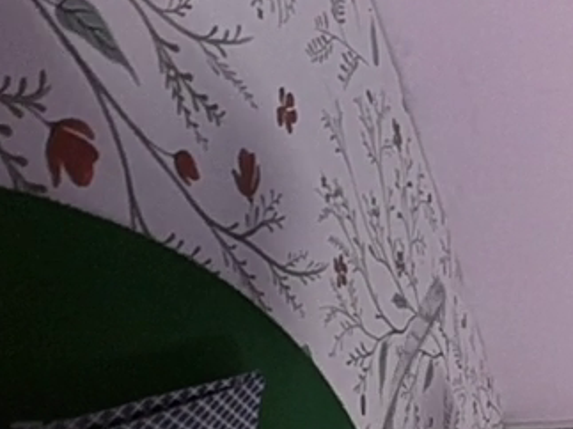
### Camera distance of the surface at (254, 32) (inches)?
Depth: 7.9 inches.

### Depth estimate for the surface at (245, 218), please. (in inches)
Approximately 7.3 inches.

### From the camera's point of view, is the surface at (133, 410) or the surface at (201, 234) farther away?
The surface at (201, 234), it's more distant.

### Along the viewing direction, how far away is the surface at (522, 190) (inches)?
16.1 inches from the camera.

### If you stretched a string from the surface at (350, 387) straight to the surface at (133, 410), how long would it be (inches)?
Just about 5.8 inches.

